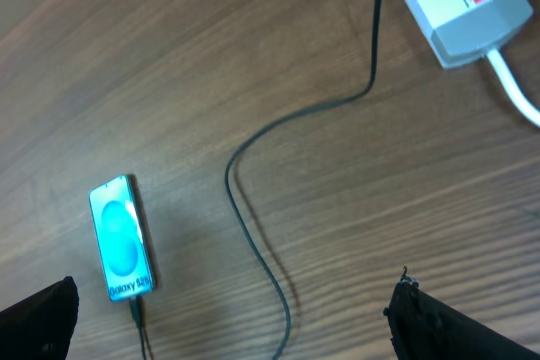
- What's your best estimate of how long the phone at (113,203) is, in m? Roughly is fine.
= 0.14
